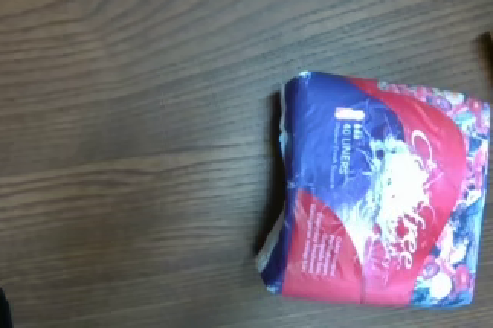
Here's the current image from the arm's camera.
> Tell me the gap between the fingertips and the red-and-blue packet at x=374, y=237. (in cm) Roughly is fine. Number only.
20
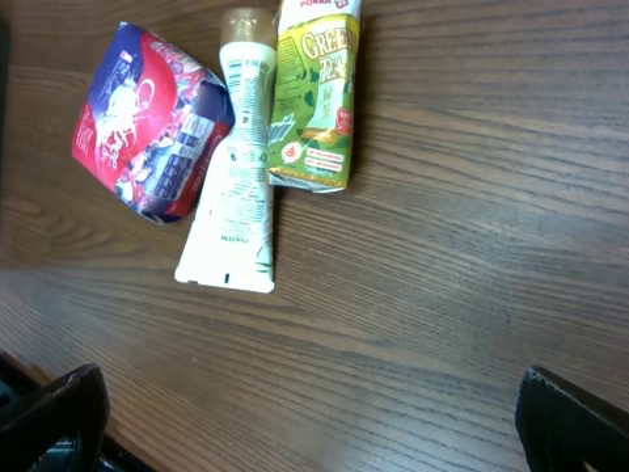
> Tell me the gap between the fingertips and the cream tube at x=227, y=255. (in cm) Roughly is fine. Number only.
24
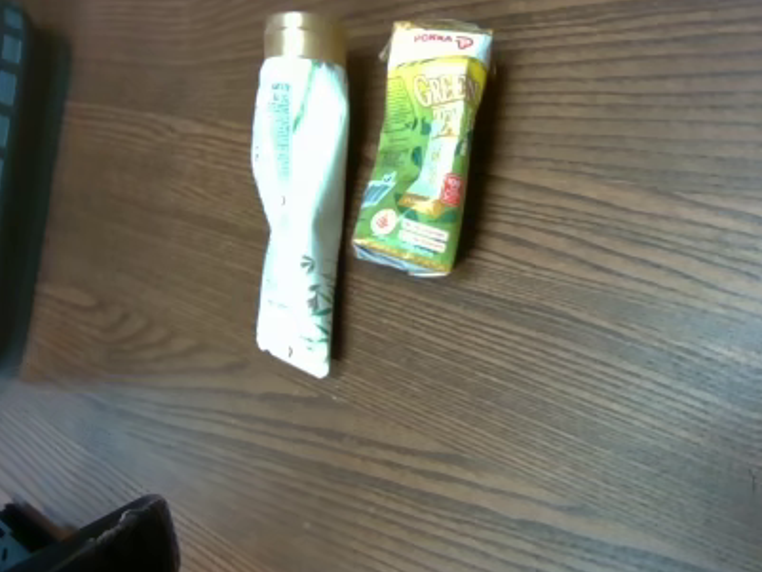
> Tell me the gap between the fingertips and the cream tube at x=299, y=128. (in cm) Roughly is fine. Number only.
31
